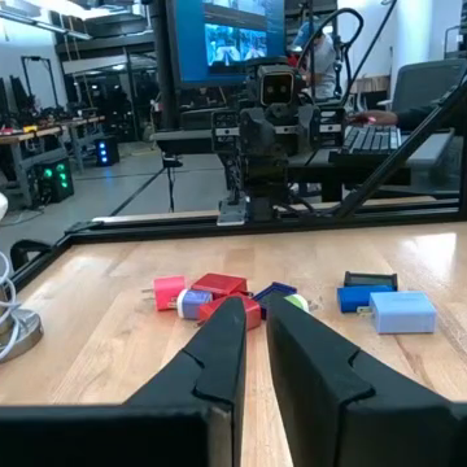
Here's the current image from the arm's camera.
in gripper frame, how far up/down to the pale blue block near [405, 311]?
15.6cm down
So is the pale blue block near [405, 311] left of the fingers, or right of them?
right
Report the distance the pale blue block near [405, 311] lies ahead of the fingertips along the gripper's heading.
~27.0cm
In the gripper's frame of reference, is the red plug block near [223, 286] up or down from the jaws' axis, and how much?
16.4cm down
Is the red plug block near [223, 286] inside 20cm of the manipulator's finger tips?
no
